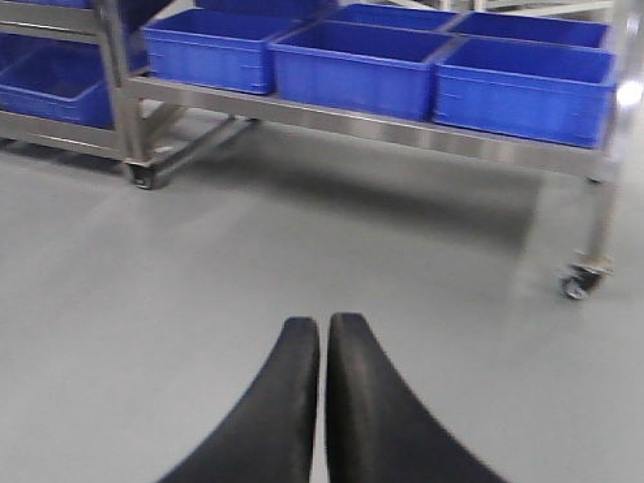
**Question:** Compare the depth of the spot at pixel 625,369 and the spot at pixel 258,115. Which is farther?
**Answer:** the spot at pixel 258,115

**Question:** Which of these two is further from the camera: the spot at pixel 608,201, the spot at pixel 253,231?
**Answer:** the spot at pixel 253,231

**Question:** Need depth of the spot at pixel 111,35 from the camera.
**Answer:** 195 cm

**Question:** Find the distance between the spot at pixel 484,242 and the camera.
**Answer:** 193 cm

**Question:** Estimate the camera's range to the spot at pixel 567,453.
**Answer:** 128 cm

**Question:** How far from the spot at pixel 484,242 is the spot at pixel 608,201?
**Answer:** 45 cm

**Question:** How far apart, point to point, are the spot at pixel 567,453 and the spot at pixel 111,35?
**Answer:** 167 cm

